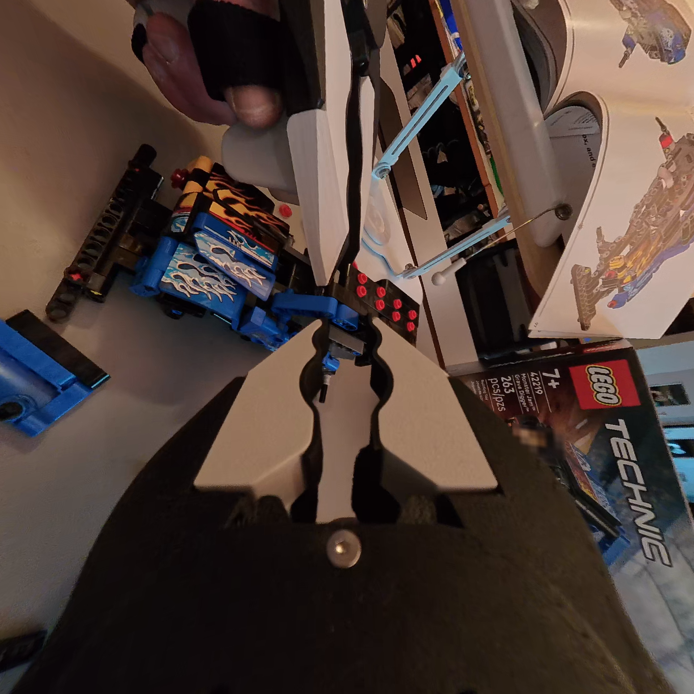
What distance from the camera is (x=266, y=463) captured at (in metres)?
0.07

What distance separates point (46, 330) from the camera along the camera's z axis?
12.0 cm

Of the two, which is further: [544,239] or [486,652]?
[544,239]

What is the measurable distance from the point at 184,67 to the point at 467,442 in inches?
7.60

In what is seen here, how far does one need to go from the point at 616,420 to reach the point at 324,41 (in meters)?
0.25

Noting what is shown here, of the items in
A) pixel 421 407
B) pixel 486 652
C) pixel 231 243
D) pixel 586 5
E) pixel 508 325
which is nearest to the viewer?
pixel 486 652

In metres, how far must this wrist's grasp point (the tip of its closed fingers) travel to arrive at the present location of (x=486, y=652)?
0.13

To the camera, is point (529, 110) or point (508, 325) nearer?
point (529, 110)

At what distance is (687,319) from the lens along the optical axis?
4.92m

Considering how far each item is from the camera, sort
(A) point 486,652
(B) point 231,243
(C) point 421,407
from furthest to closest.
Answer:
(B) point 231,243 > (C) point 421,407 > (A) point 486,652

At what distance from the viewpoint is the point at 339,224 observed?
0.12m

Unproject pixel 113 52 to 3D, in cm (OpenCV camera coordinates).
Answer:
(-14.0, -17.6, 17.5)

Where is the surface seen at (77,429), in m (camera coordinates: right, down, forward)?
(-0.117, 0.036, 0.126)

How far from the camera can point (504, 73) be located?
20.7 cm

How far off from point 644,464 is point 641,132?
19.7cm

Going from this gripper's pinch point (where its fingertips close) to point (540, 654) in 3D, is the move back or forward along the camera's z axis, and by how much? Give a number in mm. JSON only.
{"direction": "back", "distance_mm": 113}

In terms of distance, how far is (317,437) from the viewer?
7.5 cm

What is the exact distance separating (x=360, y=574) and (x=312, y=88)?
134 mm

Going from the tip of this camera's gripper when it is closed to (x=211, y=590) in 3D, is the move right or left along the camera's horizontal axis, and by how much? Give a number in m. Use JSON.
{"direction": "left", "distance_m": 0.021}

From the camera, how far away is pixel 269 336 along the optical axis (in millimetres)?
142

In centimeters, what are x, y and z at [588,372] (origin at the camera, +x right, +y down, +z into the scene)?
(16.2, 1.7, 19.5)

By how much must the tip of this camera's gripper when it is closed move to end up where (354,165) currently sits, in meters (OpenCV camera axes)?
(0.003, -0.077, -0.005)

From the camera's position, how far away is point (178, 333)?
6.55 inches

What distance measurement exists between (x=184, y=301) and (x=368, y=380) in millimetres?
184

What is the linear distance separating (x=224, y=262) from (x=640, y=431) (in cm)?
25.8

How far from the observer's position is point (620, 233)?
0.593ft

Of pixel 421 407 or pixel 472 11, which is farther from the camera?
pixel 472 11
